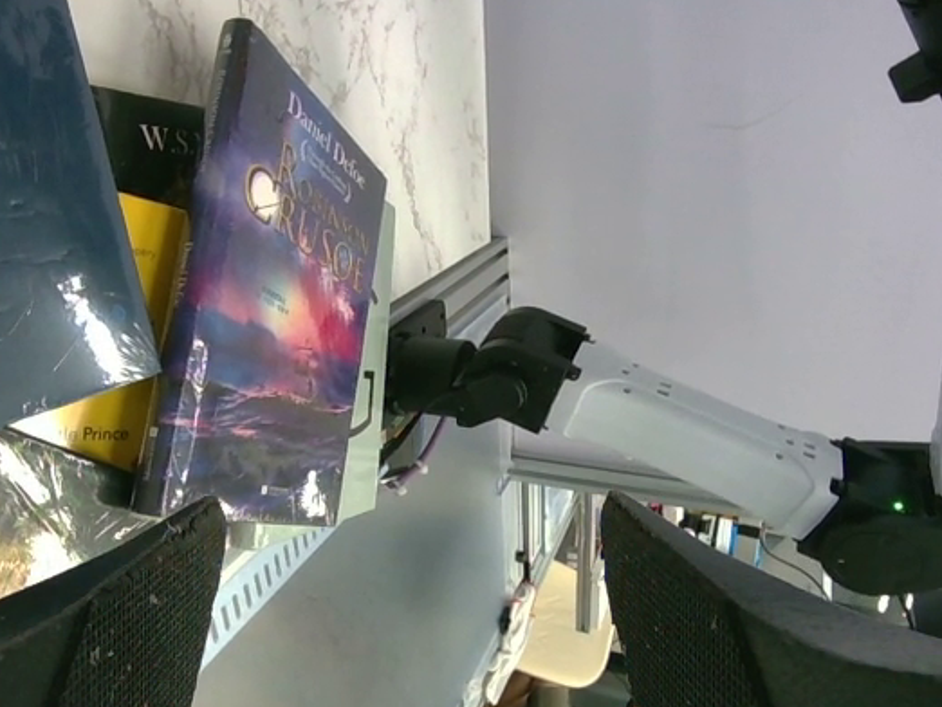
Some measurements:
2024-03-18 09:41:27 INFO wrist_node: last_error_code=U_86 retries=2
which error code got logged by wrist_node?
U_86
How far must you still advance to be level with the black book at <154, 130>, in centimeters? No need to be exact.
Roughly 21 cm.
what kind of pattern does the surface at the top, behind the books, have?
It has a marble look, pale with darker veins.
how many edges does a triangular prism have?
A triangular prism has nine edges.
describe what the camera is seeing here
A gripper's dark fingers are in front of a pile of books, including Robinson Crusoe, on a marbled surface, with a white and black robot arm to the right.
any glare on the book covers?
Yes, there are bright reflections on several of the glossy covers.
